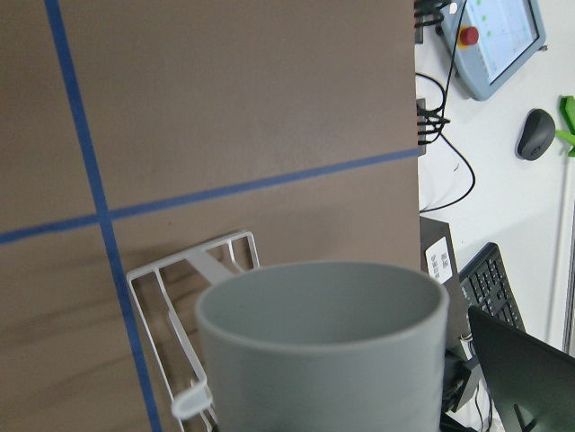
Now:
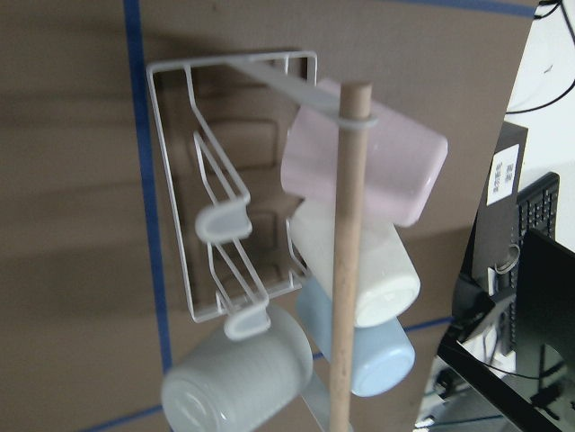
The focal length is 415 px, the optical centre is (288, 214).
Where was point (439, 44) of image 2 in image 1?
[347, 194]
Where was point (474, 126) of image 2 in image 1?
[396, 240]
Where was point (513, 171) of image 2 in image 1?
[447, 258]
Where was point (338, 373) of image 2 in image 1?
out of view
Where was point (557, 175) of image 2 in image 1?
[495, 244]
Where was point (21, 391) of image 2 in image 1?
out of view
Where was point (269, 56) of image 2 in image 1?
[216, 243]
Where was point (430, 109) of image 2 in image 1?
[354, 239]
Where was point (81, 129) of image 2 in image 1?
[83, 330]
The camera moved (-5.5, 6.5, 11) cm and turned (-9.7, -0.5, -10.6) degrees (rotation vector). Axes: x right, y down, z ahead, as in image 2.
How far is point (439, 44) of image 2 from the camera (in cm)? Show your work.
Match in image 1: (347, 194)
Lens distortion: small
With the camera's turn undone = (347, 194) rotated by (9.7, 0.5, 10.6) degrees = (361, 135)
Disparity in y = 135 − 44 = 91 px
Pixels from centre = 135 − 214 = -79 px
Depth = (focal length × move down − pixels from centre × move ahead) / disparity = (415 × 6.5 − (-79) × 11) / 91 = (2697.5 − (-869)) / 91 = 3566.5 / 91 = 39.2 cm
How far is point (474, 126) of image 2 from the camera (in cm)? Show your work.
Match in image 1: (396, 240)
Lens distortion: small
With the camera's turn undone = (396, 240) rotated by (9.7, 0.5, 10.6) degrees = (400, 190)
Disparity in x = 400 − 474 = -74 px
Pixels from centre = 400 − 288 = 112 px
Depth = (focal length × move right − pixels from centre × move ahead) / disparity = (415 × (-5.5) − 112 × 11) / (-74) = (-2282.5 − 1232) / (-74) = -3514.5 / (-74) = 47.5 cm
